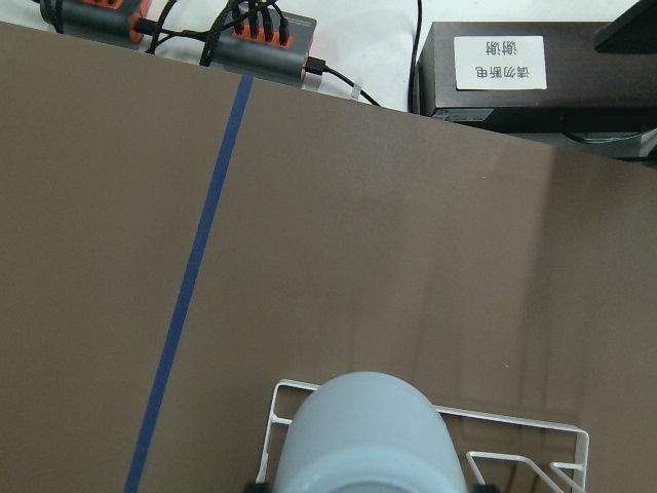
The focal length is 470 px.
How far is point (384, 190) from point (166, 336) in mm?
200

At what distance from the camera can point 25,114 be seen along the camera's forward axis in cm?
37.7

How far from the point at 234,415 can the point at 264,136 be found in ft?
0.705

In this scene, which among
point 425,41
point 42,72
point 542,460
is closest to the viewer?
point 542,460

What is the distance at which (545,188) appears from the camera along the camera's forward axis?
37.0cm

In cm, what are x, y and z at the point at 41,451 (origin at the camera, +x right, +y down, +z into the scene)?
(-21.3, 15.3, 35.0)

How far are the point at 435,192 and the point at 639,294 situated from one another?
0.567ft

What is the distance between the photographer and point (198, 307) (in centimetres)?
36.1

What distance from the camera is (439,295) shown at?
36.2 centimetres

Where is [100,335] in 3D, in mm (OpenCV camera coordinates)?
(-174, 68, 359)

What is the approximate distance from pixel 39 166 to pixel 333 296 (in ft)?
0.828

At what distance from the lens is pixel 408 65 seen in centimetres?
49.0

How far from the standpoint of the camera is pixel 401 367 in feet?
1.168

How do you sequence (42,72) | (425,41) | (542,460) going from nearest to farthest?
(542,460) → (42,72) → (425,41)

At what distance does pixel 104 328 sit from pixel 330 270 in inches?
6.95

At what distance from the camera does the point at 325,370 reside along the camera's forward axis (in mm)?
356

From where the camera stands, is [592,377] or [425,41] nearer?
[592,377]

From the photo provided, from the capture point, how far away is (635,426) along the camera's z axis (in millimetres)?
351

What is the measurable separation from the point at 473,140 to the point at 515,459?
243 mm

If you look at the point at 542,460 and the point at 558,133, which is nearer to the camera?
the point at 542,460

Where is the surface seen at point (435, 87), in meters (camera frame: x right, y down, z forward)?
(0.093, -0.138, 0.416)

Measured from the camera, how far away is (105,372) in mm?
356

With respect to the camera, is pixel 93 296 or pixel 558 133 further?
pixel 558 133
